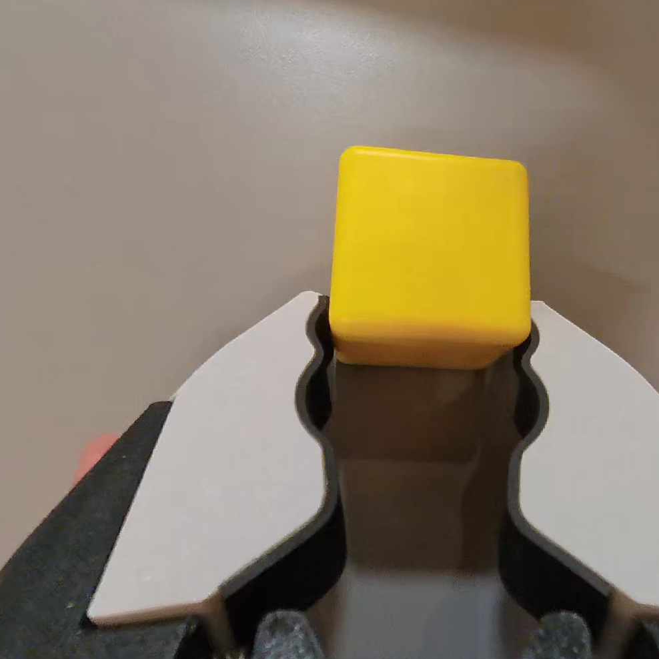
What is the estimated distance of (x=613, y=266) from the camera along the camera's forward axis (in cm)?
15.1

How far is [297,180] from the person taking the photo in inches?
6.30

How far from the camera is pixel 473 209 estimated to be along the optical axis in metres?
0.109

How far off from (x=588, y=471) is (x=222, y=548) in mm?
52

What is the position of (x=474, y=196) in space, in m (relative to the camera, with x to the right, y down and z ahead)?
(0.032, -0.028, 0.110)

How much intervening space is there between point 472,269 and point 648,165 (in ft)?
0.323

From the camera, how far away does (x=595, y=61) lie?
0.546ft

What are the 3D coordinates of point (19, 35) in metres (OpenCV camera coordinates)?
(-0.083, -0.082, 0.172)

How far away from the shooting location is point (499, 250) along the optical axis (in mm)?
107

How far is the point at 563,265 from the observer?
0.496 feet

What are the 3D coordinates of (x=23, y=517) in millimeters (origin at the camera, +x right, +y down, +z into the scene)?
(-69, 44, 142)

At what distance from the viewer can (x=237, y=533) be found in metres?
0.073

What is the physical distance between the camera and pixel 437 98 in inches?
6.49

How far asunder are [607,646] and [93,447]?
0.407 ft

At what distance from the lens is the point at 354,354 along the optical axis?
12.6cm
